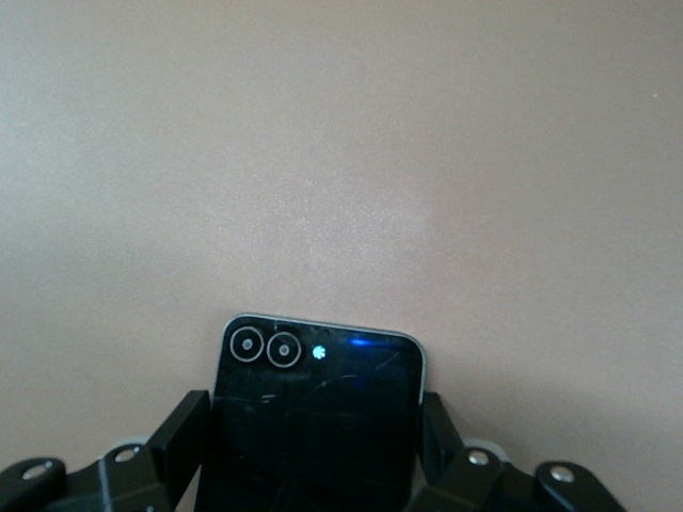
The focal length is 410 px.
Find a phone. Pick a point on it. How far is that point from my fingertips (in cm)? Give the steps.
Where the fingertips would meet: pixel (316, 407), depth: about 16.4 cm
Phone: pixel (316, 405), depth: about 14.6 cm
Forward = object depth - fingertip depth = 14.6 - 16.4 = -1.8 cm
Right of the fingertips: about 0.1 cm
Down from the fingertips: about -0.7 cm
Total distance = sqrt(forward^2 + right^2 + down^2) = sqrt((-1.8)^2 + 0.1^2 + (-0.7)^2) = 1.9 cm
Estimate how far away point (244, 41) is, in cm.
18.2
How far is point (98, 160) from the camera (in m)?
0.18
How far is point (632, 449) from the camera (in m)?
0.14
